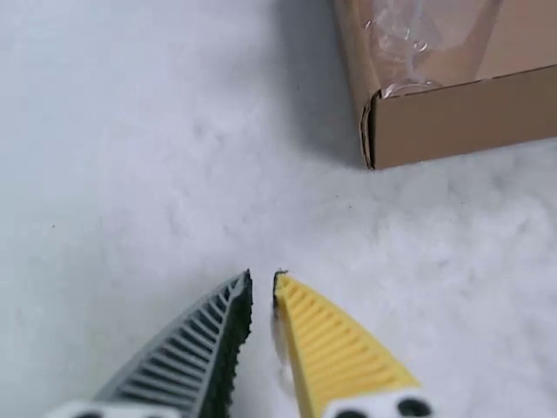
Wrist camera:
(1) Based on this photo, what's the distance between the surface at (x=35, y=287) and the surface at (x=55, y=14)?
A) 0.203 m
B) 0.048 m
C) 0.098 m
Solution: A
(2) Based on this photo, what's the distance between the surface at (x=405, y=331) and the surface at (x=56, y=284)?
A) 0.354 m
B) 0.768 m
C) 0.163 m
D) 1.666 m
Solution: C
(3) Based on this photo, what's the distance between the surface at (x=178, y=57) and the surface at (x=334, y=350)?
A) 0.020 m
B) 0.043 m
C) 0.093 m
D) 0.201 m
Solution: D
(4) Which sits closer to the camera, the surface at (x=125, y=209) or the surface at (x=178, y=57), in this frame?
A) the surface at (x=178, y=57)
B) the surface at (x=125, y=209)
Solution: B
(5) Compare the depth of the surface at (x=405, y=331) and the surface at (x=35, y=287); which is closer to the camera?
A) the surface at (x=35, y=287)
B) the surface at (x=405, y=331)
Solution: B
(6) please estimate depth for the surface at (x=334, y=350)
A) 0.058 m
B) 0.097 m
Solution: B
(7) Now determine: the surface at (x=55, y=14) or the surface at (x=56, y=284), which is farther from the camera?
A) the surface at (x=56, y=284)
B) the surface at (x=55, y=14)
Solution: B
